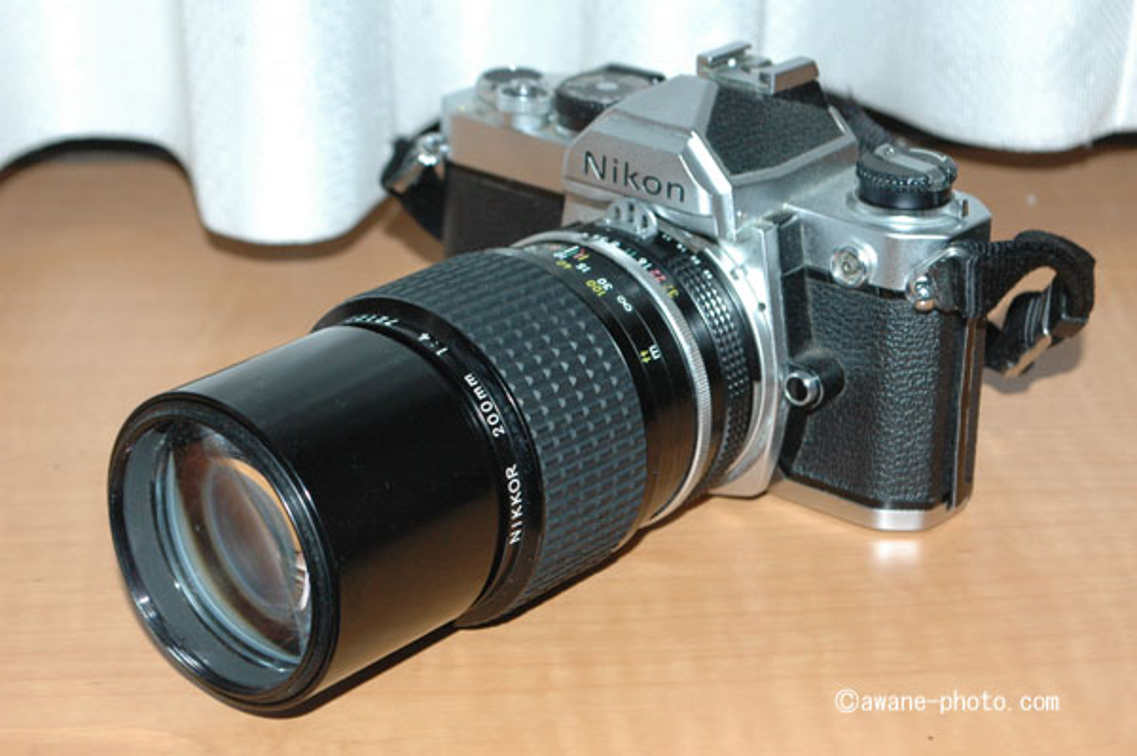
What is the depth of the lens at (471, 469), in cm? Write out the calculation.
Edge pixels: (132, 608), (741, 306)
Real size ≈ 13.4 cm
Size in the image = √((741 - 132)² + (608 - 306)²) = 680 px
Focal length ≈ 2590 px
Distance = focal length × real size / size in the image = 2590 × 13.4 / 680 = 51.0 cm
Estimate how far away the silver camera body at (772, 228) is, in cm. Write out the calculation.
Edge pixels: (445, 242), (1064, 242)
Real size ≈ 13.8 cm
Size in the image = 1064 - 445 = 619 px
Distance = focal length × real size / size in the image = 2590 × 13.8 / 619 = 57.7 cm
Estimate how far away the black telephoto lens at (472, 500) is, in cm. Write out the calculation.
Edge pixels: (132, 605), (735, 305)
Real size ≈ 13.3 cm
Size in the image = √((735 - 132)² + (605 - 305)²) = 674 px
Distance = focal length × real size / size in the image = 2590 × 13.3 / 674 = 51.1 cm
